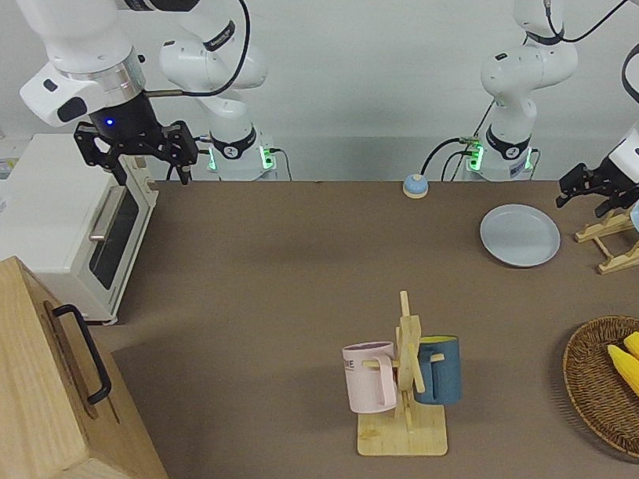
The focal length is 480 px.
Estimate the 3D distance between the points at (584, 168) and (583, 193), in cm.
5.1
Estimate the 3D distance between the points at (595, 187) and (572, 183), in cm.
4.3
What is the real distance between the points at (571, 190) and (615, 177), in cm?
8.4
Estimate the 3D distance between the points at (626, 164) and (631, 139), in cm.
4.7
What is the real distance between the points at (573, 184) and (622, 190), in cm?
9.7
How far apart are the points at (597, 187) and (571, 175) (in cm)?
5.1
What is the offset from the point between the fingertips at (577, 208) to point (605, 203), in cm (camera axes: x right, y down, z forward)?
5.2, -1.0, -1.1
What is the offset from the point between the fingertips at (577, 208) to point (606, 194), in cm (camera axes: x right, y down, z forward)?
3.0, -2.1, -6.0
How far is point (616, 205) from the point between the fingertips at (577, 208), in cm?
7.1
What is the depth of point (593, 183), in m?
0.89
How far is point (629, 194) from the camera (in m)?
0.92
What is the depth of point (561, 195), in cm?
93.6
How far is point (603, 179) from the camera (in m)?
0.88
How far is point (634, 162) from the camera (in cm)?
76.8
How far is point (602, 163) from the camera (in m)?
0.87
